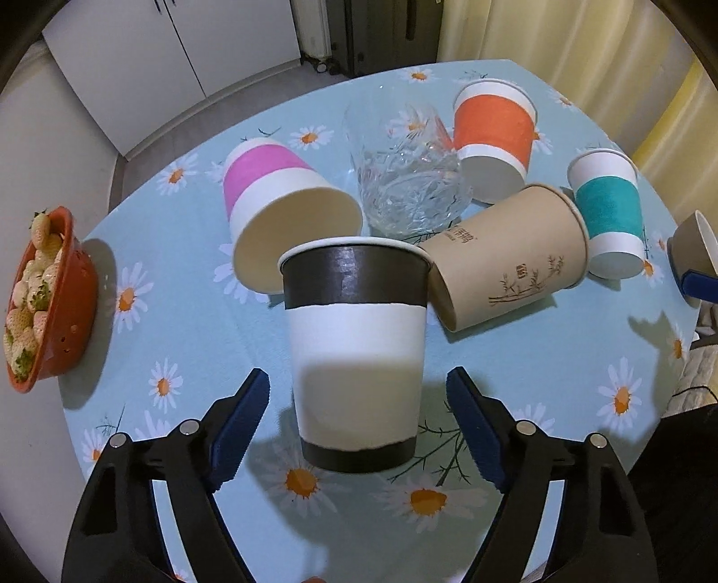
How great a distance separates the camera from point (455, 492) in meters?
0.131

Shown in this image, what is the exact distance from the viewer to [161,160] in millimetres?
851

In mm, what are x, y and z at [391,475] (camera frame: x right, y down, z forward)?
(18, 102, 138)

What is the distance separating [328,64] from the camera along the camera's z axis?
91.8cm

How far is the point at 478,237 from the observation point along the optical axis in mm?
122

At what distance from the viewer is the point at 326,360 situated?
101mm

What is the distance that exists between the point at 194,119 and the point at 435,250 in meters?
1.423

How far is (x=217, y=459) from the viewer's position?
6.2 centimetres

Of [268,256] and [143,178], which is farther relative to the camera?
[143,178]

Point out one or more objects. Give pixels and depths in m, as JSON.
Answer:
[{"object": "daisy-print tablecloth", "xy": [561, 367], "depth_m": 0.150}, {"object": "black-banded paper cup", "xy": [356, 354], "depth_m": 0.100}]

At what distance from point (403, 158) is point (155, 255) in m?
0.213

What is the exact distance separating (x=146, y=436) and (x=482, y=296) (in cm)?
24.4

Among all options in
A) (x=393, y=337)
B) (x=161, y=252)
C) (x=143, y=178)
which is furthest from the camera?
(x=143, y=178)

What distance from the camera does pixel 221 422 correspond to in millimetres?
73

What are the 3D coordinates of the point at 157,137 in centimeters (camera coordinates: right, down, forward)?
(-99.8, -79.8, 90.8)

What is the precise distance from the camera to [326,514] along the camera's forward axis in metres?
0.130

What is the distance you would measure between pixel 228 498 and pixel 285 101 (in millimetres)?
1249

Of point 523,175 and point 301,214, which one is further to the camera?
point 523,175
